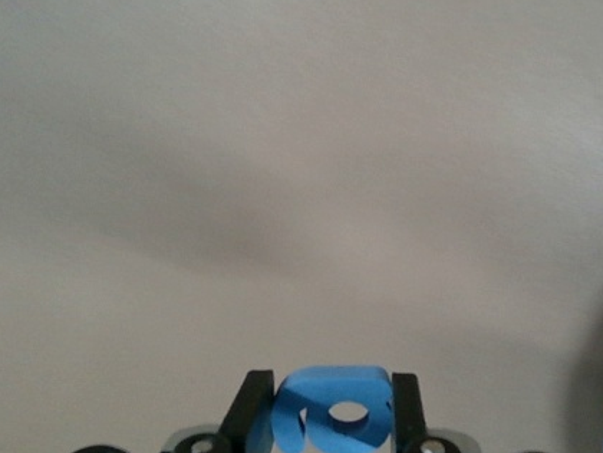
### Find which of the small blue letter @ x=330, y=410 and point x=386, y=127 lies farther from the camera.
point x=386, y=127

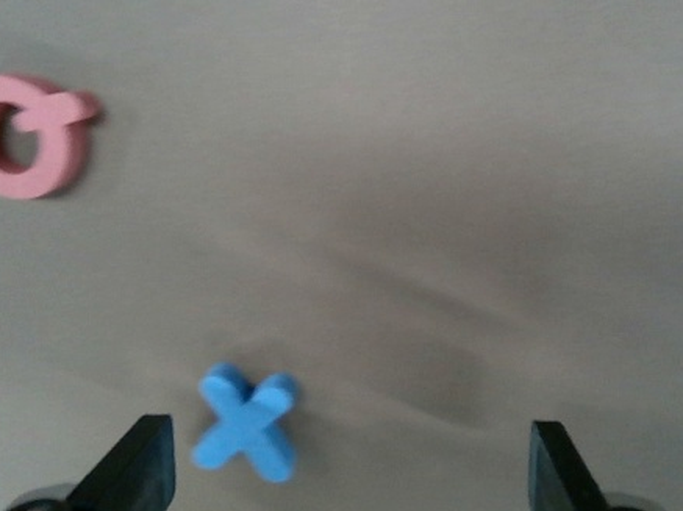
### Find which of point x=579, y=158 and the pink letter @ x=17, y=135 lies farther from the camera.
the pink letter @ x=17, y=135

